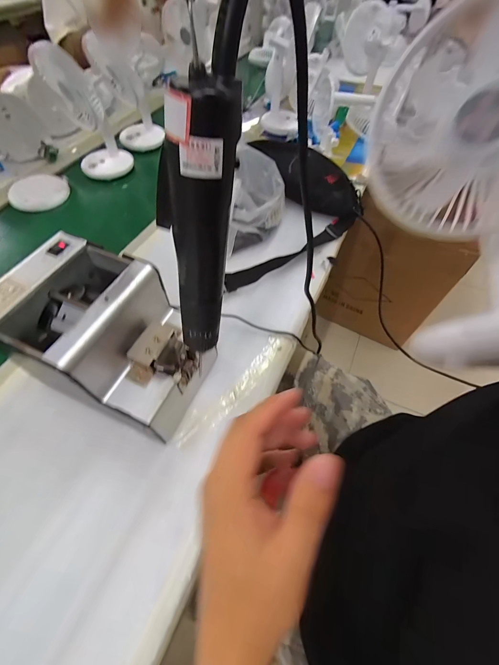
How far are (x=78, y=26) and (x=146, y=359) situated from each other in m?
1.55

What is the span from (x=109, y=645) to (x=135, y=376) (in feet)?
0.74

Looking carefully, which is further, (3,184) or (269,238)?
(3,184)

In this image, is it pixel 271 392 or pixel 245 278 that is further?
pixel 245 278

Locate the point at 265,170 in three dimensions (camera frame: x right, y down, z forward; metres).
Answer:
(0.028, -0.271, 0.482)

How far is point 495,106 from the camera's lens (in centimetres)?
16.8

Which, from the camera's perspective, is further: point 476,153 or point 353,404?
point 353,404

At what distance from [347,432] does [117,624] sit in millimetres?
369

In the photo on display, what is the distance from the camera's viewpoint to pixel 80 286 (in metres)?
0.32

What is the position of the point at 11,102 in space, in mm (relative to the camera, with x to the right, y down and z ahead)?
(-489, -473, 594)

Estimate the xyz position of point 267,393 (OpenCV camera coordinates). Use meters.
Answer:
(0.022, 0.077, 0.361)

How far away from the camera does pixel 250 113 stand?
847 millimetres

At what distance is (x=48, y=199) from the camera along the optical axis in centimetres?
59.1

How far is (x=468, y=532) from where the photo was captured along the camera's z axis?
0.26 meters

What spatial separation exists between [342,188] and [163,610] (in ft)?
2.09

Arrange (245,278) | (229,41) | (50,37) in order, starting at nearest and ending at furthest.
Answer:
(229,41) < (245,278) < (50,37)

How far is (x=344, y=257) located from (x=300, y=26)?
965 mm

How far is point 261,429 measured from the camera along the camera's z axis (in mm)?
179

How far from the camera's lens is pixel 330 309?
1289 mm

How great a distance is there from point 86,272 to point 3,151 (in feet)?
1.96

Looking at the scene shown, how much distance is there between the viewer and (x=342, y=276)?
112.5 cm

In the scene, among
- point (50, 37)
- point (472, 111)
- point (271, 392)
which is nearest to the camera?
point (472, 111)

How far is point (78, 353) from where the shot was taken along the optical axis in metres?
0.23
